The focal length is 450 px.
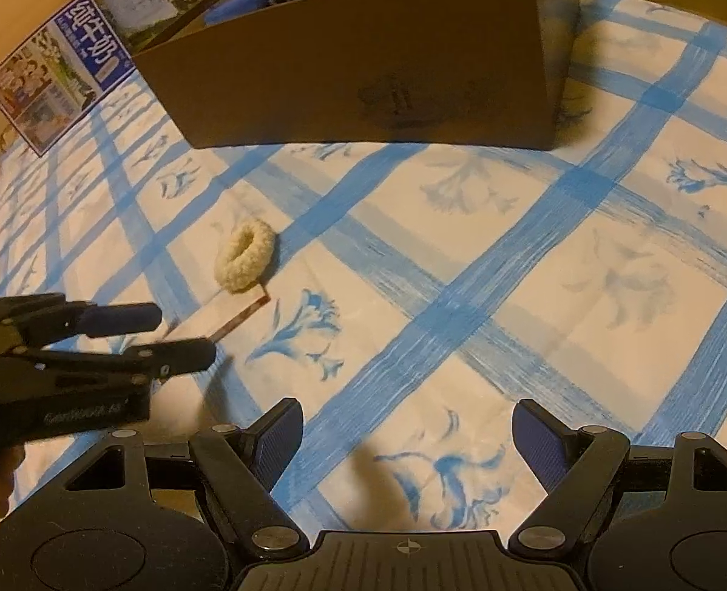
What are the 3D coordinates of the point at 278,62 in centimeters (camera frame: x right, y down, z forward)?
(-6.1, -15.9, 27.9)

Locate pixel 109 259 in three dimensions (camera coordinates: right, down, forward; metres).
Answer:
(-0.233, -0.033, 0.368)

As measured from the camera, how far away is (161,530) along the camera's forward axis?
0.185ft

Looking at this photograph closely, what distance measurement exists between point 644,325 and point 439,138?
6.97 inches

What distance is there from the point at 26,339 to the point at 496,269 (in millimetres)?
251

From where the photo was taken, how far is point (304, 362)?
0.232 metres

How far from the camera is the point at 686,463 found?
0.215 feet

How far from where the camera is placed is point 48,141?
720 mm

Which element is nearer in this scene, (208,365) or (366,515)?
(366,515)

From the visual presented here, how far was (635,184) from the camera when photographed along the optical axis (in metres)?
0.216

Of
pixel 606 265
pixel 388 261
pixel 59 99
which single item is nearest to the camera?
pixel 606 265

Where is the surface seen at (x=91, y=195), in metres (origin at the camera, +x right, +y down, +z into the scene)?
(-0.334, -0.120, 0.472)

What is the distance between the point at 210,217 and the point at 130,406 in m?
0.199

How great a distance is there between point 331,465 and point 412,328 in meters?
0.076

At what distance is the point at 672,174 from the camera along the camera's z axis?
21.0cm

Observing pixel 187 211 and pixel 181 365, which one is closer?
pixel 181 365

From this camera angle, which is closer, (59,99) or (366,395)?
(366,395)

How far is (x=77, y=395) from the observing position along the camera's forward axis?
0.148 m

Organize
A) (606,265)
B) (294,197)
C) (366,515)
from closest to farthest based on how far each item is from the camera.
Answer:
(366,515), (606,265), (294,197)

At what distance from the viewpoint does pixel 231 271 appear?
0.265m

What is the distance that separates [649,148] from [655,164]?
0.049ft

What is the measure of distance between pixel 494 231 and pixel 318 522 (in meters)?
0.170

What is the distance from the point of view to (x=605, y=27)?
31.1 cm
